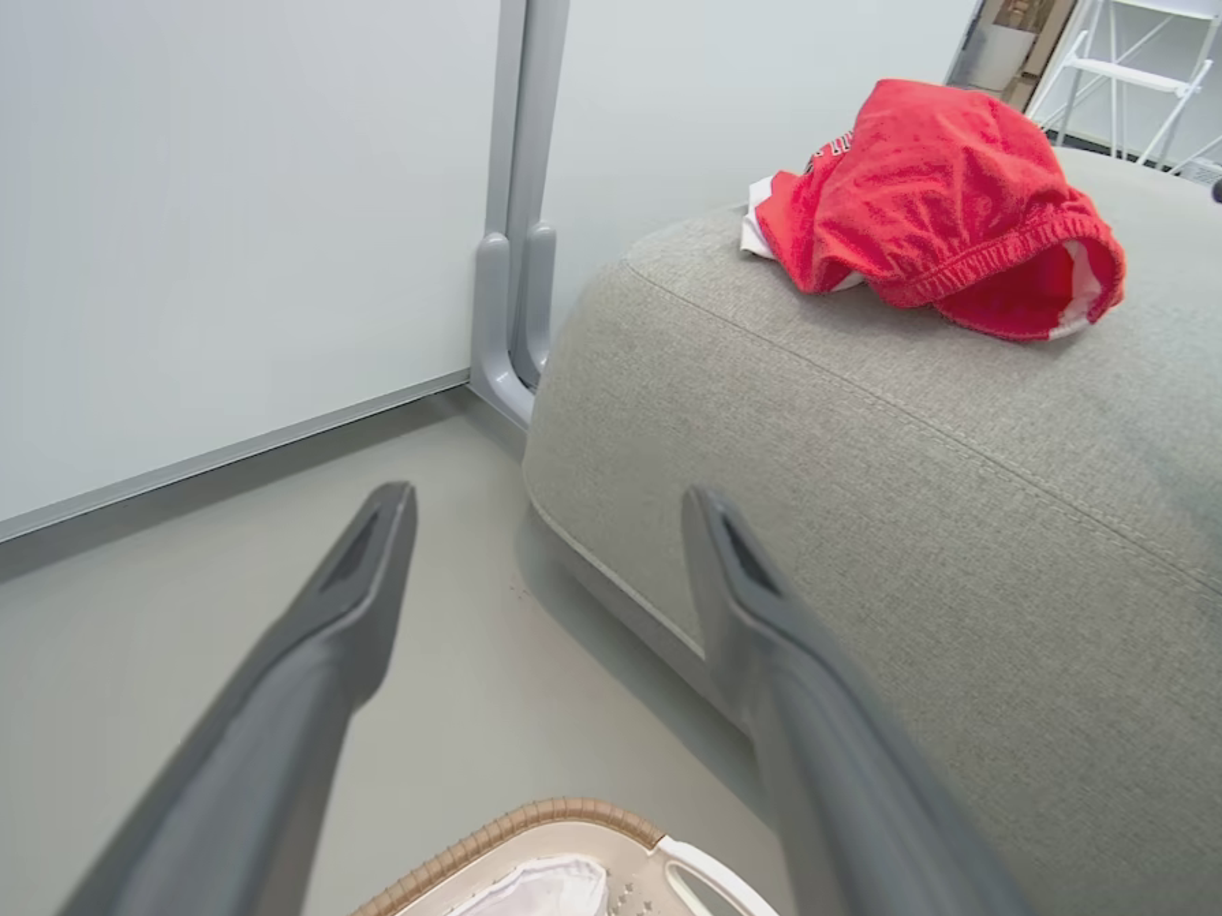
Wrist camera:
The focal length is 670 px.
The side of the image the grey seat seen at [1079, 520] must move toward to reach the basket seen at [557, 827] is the left.
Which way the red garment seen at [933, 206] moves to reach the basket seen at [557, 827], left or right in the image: left.
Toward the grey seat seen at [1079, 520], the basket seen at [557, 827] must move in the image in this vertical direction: up.
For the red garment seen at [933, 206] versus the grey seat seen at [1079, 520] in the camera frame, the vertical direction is up.
